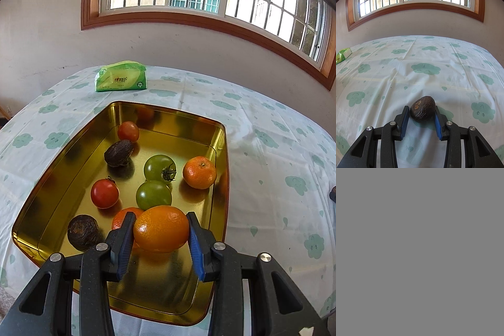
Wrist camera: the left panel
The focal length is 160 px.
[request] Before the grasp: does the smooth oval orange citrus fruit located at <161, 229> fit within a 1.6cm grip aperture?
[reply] No.
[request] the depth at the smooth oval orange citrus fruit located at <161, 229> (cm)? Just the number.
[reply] 9.2
